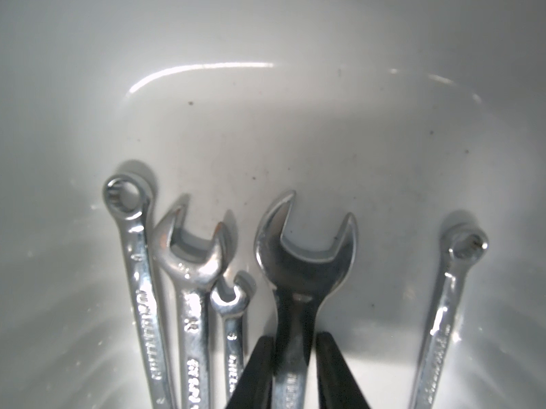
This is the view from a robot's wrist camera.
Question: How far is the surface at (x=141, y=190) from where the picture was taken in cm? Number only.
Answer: 8.3

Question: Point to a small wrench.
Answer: (x=229, y=304)

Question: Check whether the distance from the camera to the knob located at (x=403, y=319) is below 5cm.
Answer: Can't see any knob.

